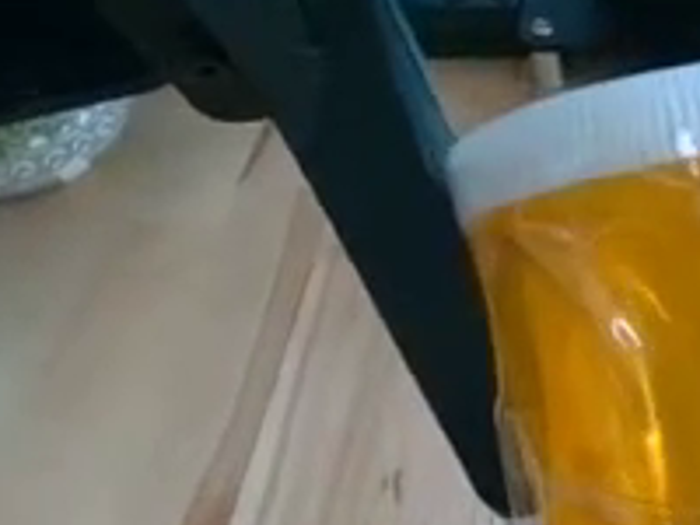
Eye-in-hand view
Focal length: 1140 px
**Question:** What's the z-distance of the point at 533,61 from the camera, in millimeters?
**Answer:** 506 millimeters

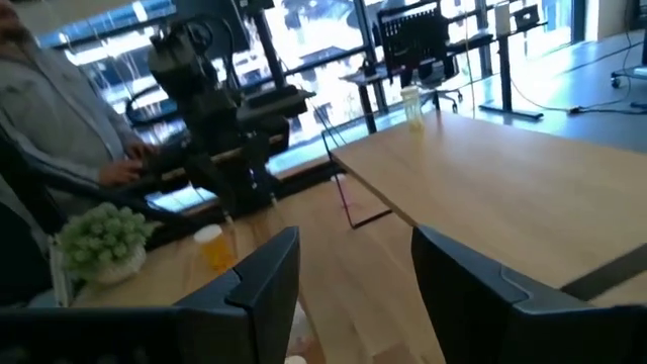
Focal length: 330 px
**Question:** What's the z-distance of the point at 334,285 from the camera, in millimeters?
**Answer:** 453 millimeters

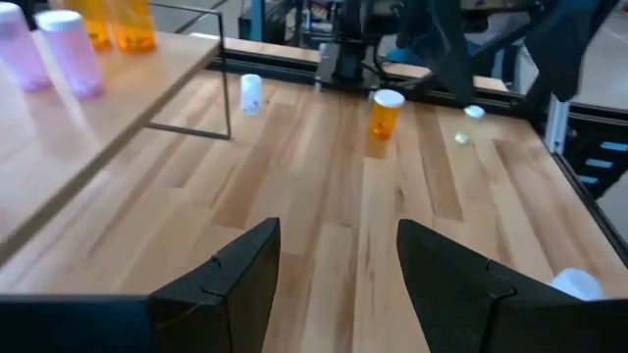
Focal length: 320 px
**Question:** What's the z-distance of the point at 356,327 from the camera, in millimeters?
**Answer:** 288 millimeters

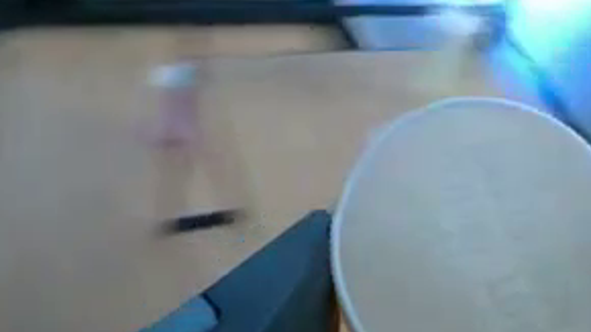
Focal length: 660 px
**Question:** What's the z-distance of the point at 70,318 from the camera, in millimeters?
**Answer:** 422 millimeters

